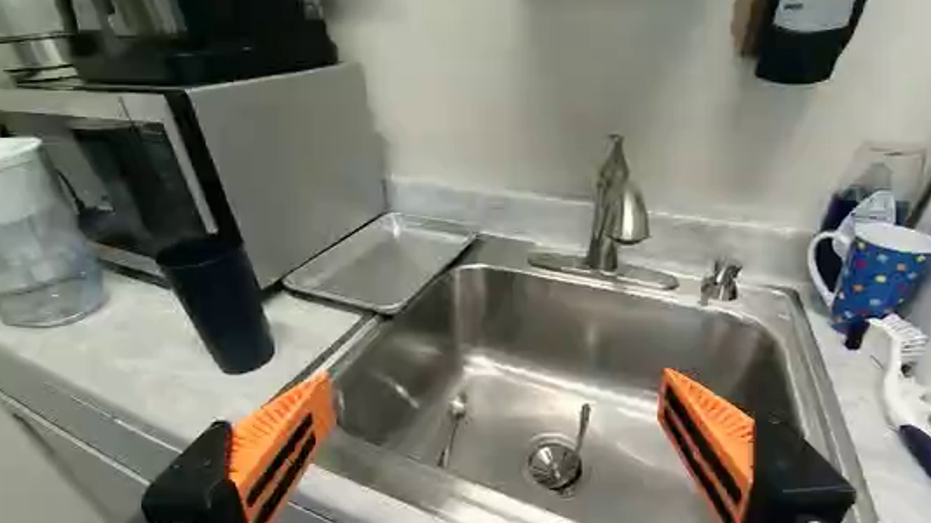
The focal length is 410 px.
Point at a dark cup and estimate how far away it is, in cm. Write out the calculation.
Pixel: (217, 305)
Edges: (191, 239), (262, 365)
Span in the image = sqrt((262 - 191)^2 + (365 - 239)^2) = 145 px
Real span: about 18.0 cm
Distance = focal length * real span / span in the image = 410 * 18.0 / 145 = 50.9 cm
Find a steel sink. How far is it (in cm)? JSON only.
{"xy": [572, 340], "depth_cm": 76.2}
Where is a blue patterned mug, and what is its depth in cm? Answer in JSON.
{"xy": [883, 274], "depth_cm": 52.0}
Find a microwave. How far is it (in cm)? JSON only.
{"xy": [208, 149], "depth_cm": 53.2}
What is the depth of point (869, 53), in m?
0.55
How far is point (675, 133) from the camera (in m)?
0.69
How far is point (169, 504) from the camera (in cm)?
10.1
